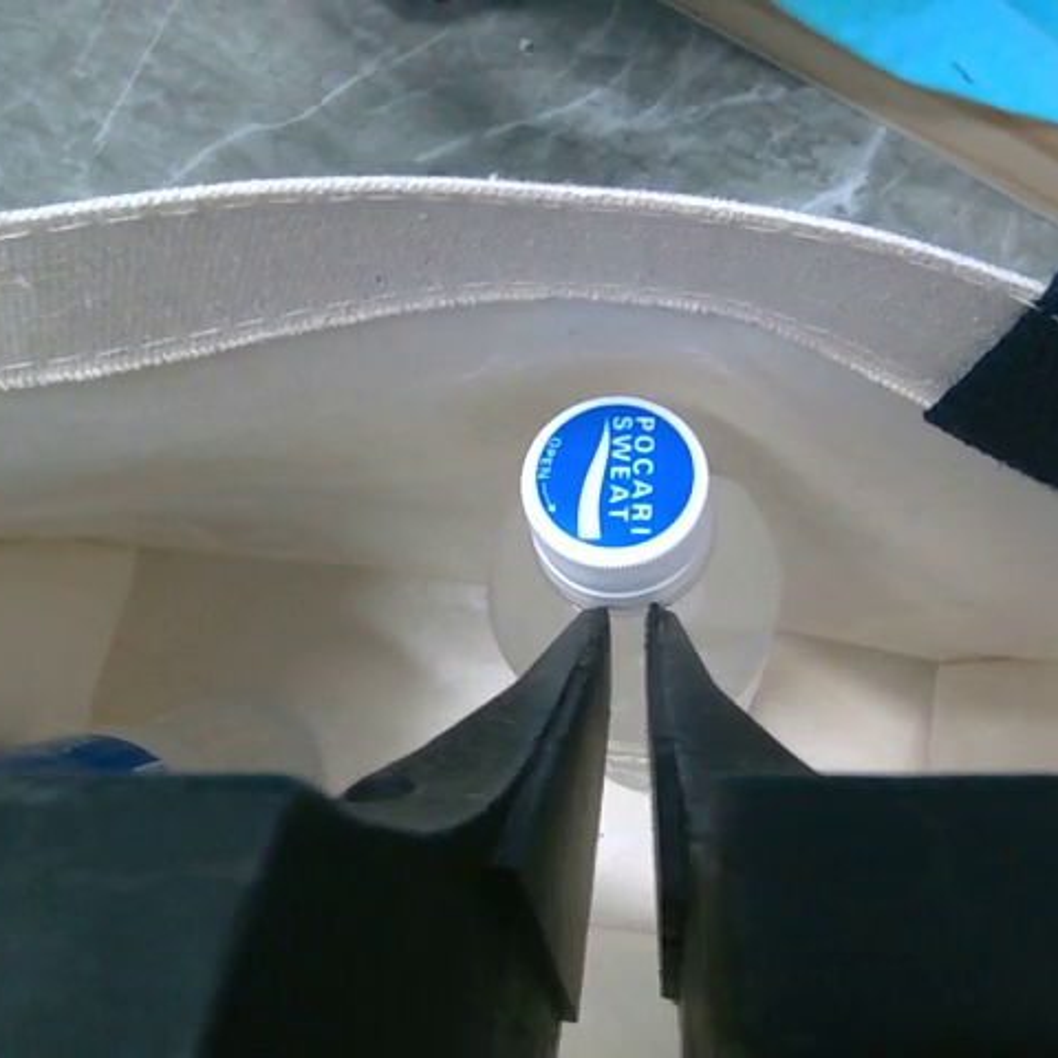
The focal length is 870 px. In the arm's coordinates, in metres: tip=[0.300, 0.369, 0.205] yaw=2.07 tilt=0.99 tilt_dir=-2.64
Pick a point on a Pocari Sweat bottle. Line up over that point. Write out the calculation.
Pocari Sweat bottle: at (622, 523)
Spot straight below the gripper: (625, 631)
Gap right in the image ≈ 0.000 m
Gap up in the image ≈ 0.017 m
Image right, in the arm's axes = (cos(yaw), sin(yaw)) = (cos(2.07), sin(2.07)) = (-0.479, 0.878)
Image up, in the arm's axes = (-sin(yaw), cos(yaw)) = (-0.878, -0.479)
Move = gap right × image right + gap up × image up = 0.000 × (-0.479, 0.878) + 0.017 × (-0.878, -0.479) = (-0.015, -0.008) m
Target = tip + move = (0.300, 0.369) + (-0.015, -0.008) = (0.285, 0.361) m
Distance to move = √((-0.015)² + (-0.008)²) = 0.017 m
Lined up before moving (within 0.02 m)? 0.017 < 0.02, so yes
